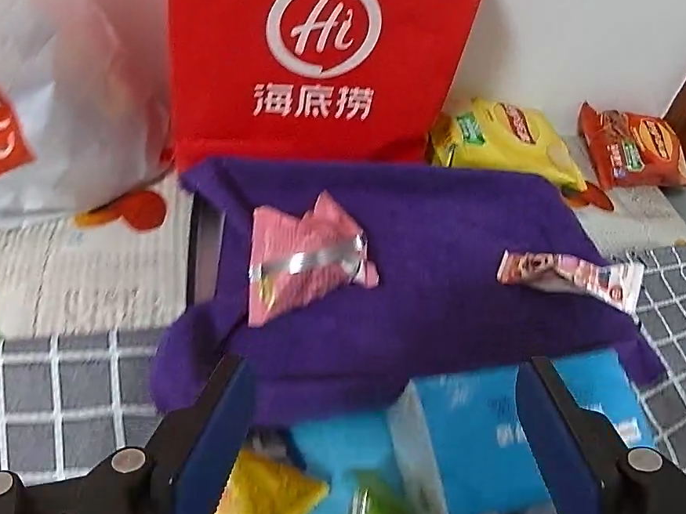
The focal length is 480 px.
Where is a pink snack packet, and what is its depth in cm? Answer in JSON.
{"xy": [305, 256], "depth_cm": 31.4}
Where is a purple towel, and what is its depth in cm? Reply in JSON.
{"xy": [440, 231], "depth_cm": 42.5}
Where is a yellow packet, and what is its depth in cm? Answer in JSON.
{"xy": [266, 500], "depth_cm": 21.5}
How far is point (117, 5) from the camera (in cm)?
34.4
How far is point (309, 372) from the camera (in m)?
0.301
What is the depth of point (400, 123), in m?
0.404
